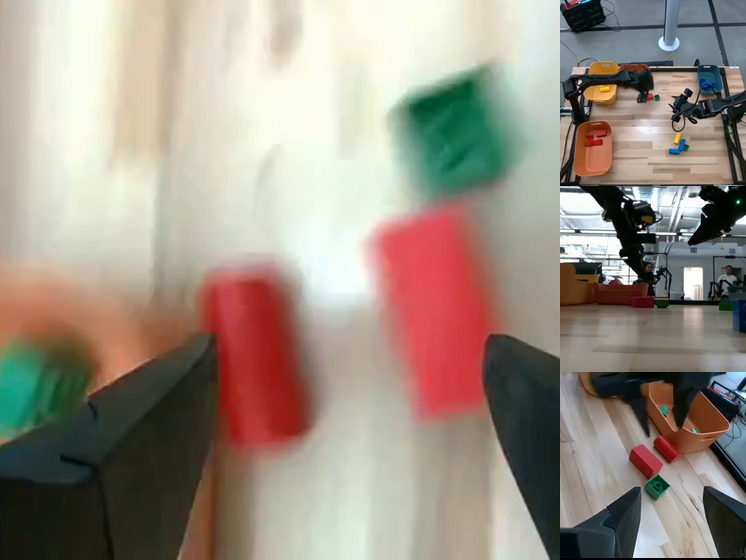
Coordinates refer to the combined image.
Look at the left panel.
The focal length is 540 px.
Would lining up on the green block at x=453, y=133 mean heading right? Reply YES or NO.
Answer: YES
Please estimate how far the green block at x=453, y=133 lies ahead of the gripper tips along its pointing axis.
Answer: 3in
